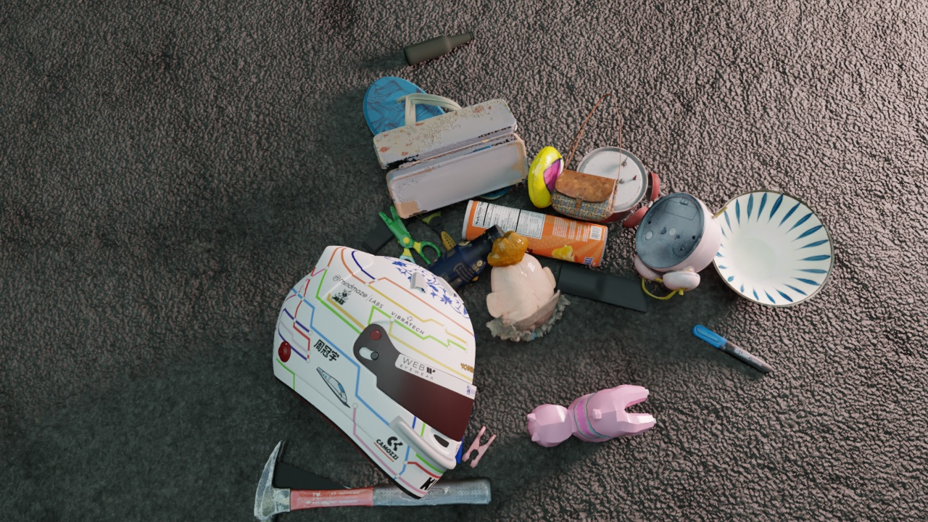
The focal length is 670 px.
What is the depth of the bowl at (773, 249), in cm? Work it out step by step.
Edge pixels: (713, 259), (834, 259)
Physical size parallel to the image plane ≈ 17.9 cm
Size in pixels = 834 − 713 = 121 px
Distance = focal length × physical size / size in pixels = 670 × 17.9 / 121 = 99.1 cm
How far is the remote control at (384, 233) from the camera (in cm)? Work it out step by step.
Edge pixels: (372, 253), (411, 217)
Physical size parallel to the image plane ≈ 8.4 cm
Size in pixels = √((411 − 372)² + (253 − 217)²) = 53 px
Distance = focal length × physical size / size in pixels = 670 × 8.4 / 53 = 106.2 cm
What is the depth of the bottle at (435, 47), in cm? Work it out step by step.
Edge pixels: (405, 57), (473, 36)
Physical size parallel to the image plane ≈ 12.2 cm
Size in pixels = √((473 − 405)² + (57 − 36)²) = 71 px
Distance = focal length × physical size / size in pixels = 670 × 12.2 / 71 = 115.1 cm
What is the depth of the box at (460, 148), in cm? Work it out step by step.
Edge pixels: (380, 165), (516, 122)
Physical size parallel to the image plane ≈ 22.0 cm
Size in pixels = √((516 − 380)² + (165 − 122)²) = 143 px
Distance = focal length × physical size / size in pixels = 670 × 22.0 / 143 = 103.1 cm
